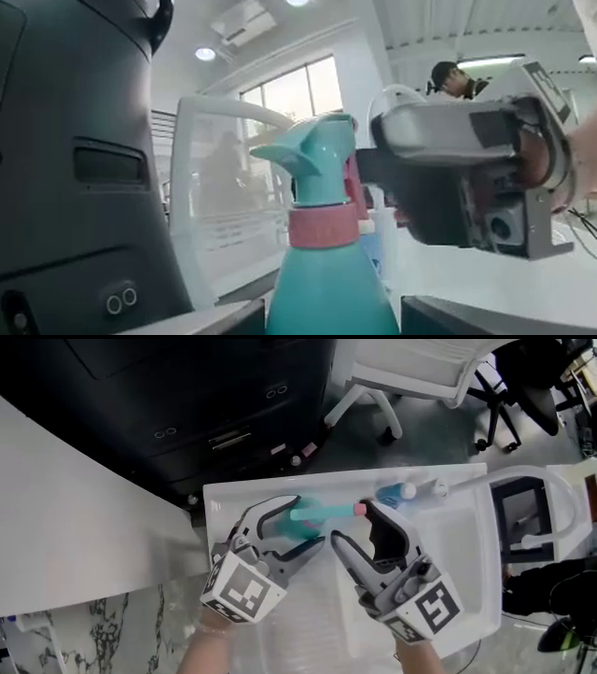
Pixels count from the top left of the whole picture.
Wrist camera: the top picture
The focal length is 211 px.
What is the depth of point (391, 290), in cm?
30.7
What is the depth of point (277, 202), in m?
0.717
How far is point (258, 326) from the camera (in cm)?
7.6
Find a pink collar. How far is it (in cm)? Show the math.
Position in the image: (323, 226)
Endpoints: (289, 230), (358, 223)
Size in pixels = √((358 - 289)² + (230 - 223)²) = 69 px
Actual size ≈ 2.7 cm
Distance from the camera = focal length × actual size / size in pixels = 211 × 2.7 / 69 = 8.3 cm
